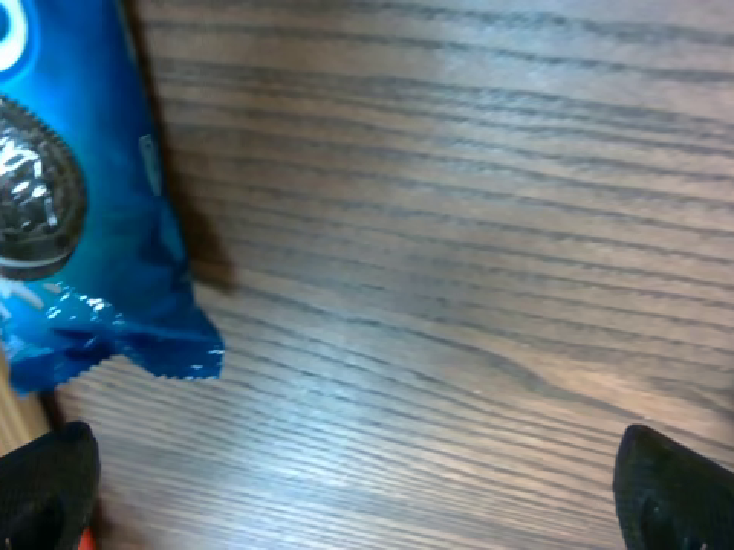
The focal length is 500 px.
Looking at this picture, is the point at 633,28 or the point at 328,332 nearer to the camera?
the point at 633,28

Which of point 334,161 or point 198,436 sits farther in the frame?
point 198,436

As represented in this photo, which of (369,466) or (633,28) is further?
(369,466)

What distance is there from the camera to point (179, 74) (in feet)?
0.409

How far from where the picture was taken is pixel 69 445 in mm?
83

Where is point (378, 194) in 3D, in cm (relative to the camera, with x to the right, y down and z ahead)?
(0.3, -2.2, 13.7)

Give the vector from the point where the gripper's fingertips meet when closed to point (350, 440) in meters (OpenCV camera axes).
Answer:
(-0.001, 0.023, 0.074)

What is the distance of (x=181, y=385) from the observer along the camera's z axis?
0.526ft

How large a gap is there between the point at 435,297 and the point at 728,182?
0.279 feet

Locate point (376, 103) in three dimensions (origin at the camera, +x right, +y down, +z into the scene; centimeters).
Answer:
(0.2, -4.4, 12.8)

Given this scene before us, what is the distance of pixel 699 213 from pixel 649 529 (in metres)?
0.093

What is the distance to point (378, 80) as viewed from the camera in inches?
4.96

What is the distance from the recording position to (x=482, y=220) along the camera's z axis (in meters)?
0.140

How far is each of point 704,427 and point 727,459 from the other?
0.059 ft

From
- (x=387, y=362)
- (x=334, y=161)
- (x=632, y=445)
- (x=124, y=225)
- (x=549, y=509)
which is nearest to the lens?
(x=632, y=445)

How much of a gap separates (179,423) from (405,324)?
85mm

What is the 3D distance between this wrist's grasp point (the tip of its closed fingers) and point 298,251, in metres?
0.065

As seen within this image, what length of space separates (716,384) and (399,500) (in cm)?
11.2

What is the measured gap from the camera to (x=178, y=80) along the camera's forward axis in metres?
0.125

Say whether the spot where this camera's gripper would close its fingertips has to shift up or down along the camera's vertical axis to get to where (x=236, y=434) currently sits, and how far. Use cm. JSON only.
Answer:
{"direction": "down", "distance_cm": 2.1}

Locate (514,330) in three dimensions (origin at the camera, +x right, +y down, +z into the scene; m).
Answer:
(0.045, 0.017, 0.154)

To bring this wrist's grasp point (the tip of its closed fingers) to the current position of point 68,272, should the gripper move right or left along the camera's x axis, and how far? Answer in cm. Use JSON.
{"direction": "left", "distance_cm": 6.1}

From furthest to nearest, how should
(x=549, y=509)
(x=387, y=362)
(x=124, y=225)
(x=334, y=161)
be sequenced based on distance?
(x=549, y=509)
(x=387, y=362)
(x=334, y=161)
(x=124, y=225)

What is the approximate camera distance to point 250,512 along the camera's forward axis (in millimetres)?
182

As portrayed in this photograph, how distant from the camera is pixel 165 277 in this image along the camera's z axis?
0.120 meters

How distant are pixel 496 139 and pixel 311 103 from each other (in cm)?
4.9

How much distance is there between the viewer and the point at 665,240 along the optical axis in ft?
0.469
